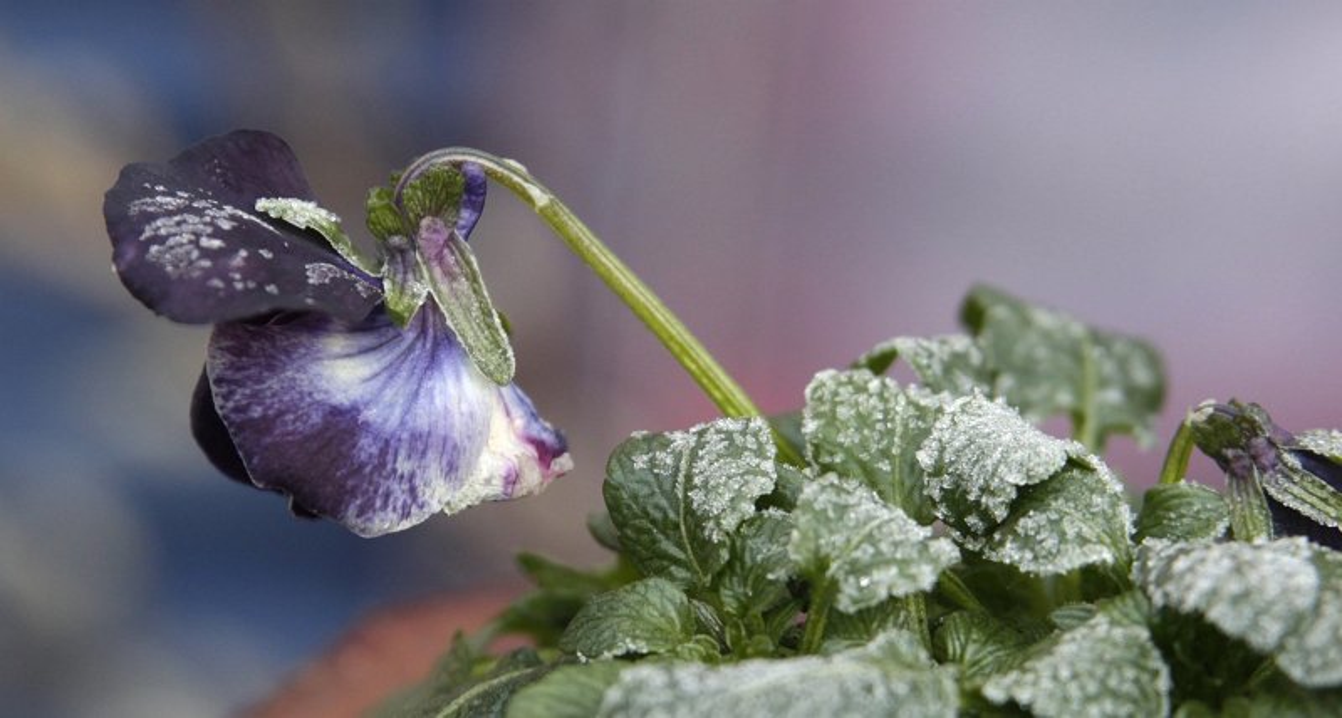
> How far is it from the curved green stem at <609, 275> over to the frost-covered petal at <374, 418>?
Just about 2.7 cm.
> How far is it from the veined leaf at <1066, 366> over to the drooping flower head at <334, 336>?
Just about 9.9 cm.
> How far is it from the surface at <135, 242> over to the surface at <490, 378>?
Just about 3.2 cm.
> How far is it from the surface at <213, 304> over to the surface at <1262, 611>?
Just about 8.2 cm.
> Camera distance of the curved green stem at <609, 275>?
Roughly 18.6 cm.
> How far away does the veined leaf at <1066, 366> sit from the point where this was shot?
It's about 23.9 cm away.
